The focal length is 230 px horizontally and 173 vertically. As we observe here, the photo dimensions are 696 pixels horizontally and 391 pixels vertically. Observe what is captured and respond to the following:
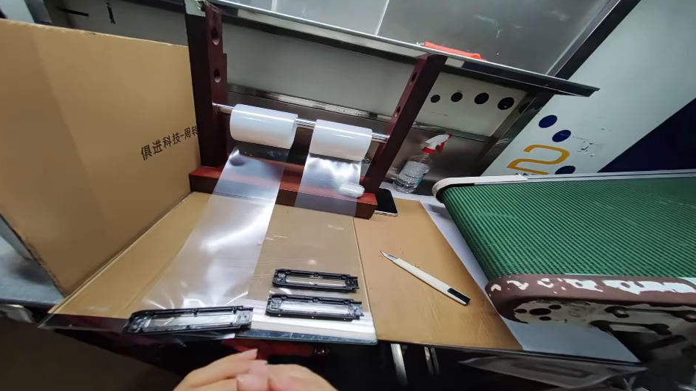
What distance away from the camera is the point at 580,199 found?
483mm

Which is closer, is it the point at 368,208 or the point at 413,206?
the point at 368,208

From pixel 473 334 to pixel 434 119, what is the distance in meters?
0.619

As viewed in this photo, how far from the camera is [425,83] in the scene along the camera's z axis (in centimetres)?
38.4

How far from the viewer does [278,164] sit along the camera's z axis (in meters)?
0.472

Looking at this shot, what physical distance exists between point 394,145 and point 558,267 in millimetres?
344

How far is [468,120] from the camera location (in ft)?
2.115

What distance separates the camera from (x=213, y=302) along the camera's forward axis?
27.1 centimetres

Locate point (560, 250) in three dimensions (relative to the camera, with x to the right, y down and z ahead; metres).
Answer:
(0.311, 0.107, 0.362)

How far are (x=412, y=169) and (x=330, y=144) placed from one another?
33.7cm

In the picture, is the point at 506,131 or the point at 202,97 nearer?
the point at 202,97

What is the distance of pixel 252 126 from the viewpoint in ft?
1.338

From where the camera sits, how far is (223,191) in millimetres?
407

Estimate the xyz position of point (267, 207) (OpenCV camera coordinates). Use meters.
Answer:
(-0.150, 0.029, 0.414)

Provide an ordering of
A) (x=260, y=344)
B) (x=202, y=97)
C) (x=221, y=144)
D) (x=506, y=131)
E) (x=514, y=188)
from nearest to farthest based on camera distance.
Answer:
(x=260, y=344) → (x=202, y=97) → (x=221, y=144) → (x=514, y=188) → (x=506, y=131)

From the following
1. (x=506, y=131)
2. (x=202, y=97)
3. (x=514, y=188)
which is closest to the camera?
(x=202, y=97)

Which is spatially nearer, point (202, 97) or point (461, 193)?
point (202, 97)

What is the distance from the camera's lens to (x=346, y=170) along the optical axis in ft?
1.522

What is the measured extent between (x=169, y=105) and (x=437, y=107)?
0.598m

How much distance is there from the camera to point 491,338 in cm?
33.1

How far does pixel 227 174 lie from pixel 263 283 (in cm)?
27.0

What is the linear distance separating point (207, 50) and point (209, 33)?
0.028m

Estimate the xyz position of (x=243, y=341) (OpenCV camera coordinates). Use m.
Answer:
(-0.125, 0.232, 0.266)
